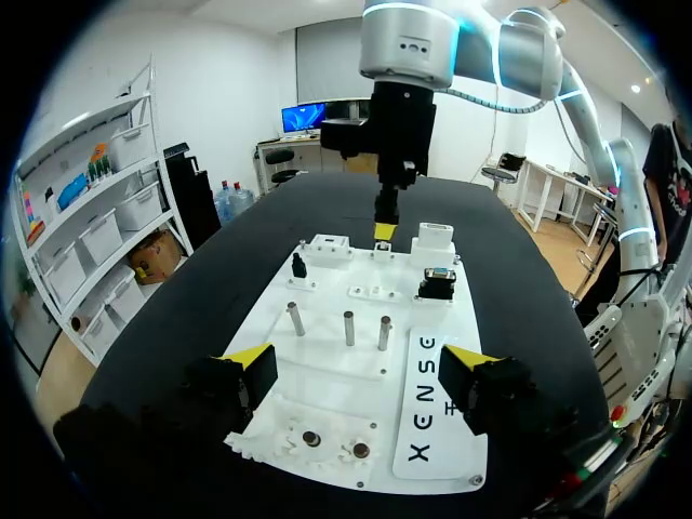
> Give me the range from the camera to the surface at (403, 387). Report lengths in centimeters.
17.0 cm.
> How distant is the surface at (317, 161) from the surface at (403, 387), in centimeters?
295.8 cm.
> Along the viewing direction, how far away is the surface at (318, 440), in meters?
0.104 m.
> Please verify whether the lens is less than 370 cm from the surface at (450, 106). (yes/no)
Yes.
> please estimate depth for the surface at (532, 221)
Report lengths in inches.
78.6 in.
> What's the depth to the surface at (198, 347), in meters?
0.201 m.
